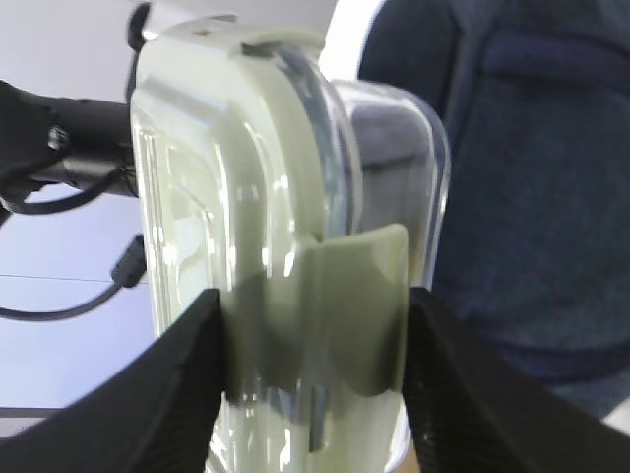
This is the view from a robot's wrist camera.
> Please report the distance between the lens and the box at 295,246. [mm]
Roughly 90 mm from the viewpoint.
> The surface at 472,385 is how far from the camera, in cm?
Roughly 7.7 cm.
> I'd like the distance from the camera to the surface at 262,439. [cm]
About 11.0 cm.
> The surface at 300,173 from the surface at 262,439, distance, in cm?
They're about 6.2 cm apart.
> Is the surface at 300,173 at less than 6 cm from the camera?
no
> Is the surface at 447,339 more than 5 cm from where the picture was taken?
yes
